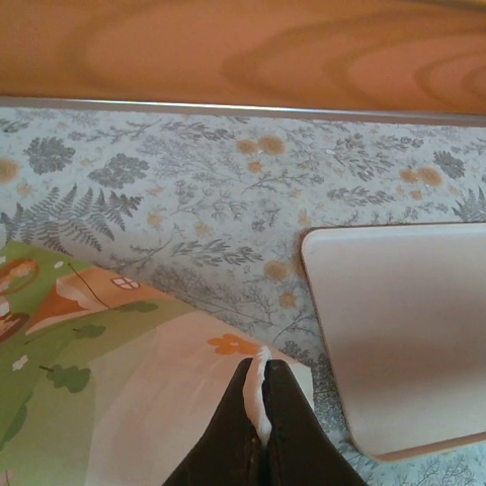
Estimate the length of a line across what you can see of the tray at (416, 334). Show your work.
Real span ≈ 27.8 cm
Edge pixels: (424, 224), (474, 441)
Span in pixels = √((474 − 424)² + (441 − 224)²) = 223 px
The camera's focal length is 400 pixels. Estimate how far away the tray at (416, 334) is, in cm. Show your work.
Depth = focal length × real span ÷ span in pixels = 400 × 27.8 ÷ 223 = 49.9 cm
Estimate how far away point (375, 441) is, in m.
0.391
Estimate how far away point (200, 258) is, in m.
0.462
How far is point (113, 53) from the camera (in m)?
0.533
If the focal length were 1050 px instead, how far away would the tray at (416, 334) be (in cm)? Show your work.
Depth = focal length × real span ÷ span in pixels = 1050 × 27.8 ÷ 223 = 130.9 cm
